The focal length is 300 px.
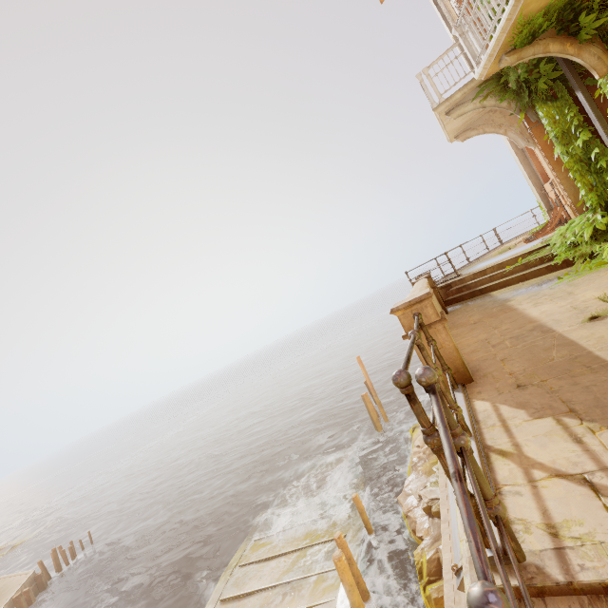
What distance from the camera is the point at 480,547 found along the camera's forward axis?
3.00 feet

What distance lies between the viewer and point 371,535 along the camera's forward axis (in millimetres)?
12383

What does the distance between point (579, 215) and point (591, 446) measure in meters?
8.28

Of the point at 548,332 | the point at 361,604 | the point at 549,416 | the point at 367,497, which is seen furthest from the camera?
the point at 367,497

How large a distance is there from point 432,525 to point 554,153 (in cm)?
1125

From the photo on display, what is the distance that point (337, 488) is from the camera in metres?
17.1

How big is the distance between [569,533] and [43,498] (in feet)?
365

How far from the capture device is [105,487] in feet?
170

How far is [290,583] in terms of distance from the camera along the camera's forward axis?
11.9m

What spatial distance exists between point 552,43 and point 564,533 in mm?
7801

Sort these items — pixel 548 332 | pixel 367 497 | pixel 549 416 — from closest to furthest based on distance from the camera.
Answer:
pixel 549 416 < pixel 548 332 < pixel 367 497

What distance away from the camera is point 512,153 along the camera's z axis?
1232 cm

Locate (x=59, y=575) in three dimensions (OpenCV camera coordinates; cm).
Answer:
(-1904, 2111, 2366)

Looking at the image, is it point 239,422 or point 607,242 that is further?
point 239,422

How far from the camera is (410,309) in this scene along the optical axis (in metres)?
3.78

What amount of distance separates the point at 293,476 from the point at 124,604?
1177 cm

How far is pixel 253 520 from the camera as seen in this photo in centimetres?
1970

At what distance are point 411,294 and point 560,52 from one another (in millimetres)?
5345

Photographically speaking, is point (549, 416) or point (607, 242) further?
point (607, 242)

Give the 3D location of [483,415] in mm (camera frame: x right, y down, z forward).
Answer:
(1687, 1051, 2863)

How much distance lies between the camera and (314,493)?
59.4 ft

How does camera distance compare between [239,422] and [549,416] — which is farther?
[239,422]

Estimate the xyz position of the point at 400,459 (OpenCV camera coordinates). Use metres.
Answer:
(5.82, 9.37, 18.34)
